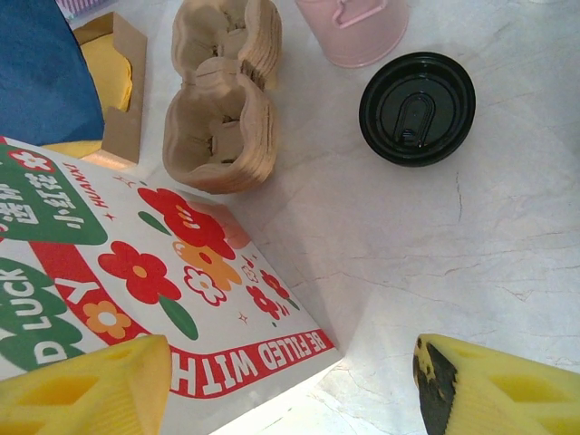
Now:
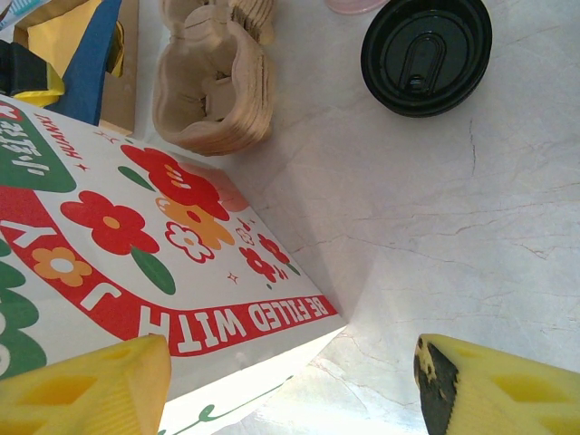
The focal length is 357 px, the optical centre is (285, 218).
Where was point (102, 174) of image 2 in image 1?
[126, 222]
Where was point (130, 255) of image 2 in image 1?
[158, 303]
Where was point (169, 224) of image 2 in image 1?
[186, 268]
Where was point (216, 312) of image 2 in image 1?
[232, 354]
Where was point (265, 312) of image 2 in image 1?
[273, 350]
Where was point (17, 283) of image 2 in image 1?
[76, 338]
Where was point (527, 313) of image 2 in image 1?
[509, 350]
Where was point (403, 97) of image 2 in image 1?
[397, 149]
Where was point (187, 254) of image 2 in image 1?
[204, 298]
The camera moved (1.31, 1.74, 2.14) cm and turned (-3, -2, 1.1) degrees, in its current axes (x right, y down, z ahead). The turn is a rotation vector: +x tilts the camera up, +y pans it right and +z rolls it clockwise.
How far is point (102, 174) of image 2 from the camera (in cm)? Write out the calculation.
In image 1: (126, 222)
Lens distortion: small
With the camera's turn undone = (126, 222) rotated by (3, 2, -1.1) degrees = (141, 206)
Disparity in x = 141 − 102 = 39 px
Pixels from centre = 141 − 285 = -144 px
Depth = (focal length × move right − pixels from centre × move ahead) / disparity = (357 × 1.31 − (-144) × 2.14) / 39 = (467.67 − (-308.16)) / 39 = 775.83 / 39 = 19.9 cm
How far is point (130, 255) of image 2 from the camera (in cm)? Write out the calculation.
In image 1: (158, 303)
Lens distortion: small
With the camera's turn undone = (158, 303) rotated by (3, 2, -1.1) degrees = (175, 285)
Disparity in x = 175 − 130 = 45 px
Pixels from centre = 175 − 285 = -110 px
Depth = (focal length × move right − pixels from centre × move ahead) / disparity = (357 × 1.31 − (-110) × 2.14) / 45 = (467.67 − (-235.4)) / 45 = 703.07 / 45 = 15.6 cm
